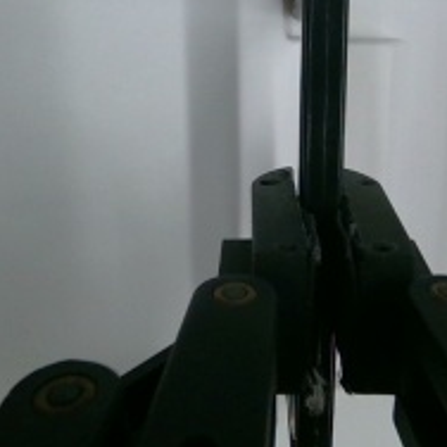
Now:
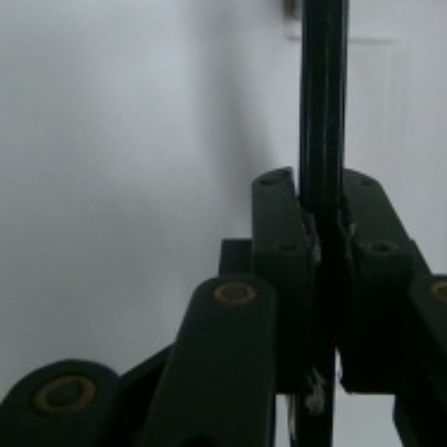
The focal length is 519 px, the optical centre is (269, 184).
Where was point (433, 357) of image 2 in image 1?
on the gripper
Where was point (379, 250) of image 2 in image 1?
on the gripper
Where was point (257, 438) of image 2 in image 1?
on the gripper
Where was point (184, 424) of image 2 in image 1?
on the gripper
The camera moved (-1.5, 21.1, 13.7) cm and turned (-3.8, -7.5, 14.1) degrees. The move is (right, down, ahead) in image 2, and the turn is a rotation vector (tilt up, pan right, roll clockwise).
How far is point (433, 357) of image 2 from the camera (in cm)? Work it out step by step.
Match in image 1: it moves with the camera, so can't triangulate
Depth by eye ≈ 6.4 cm
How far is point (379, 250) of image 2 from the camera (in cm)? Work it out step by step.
Match in image 1: it moves with the camera, so can't triangulate
Depth by eye ≈ 8.0 cm
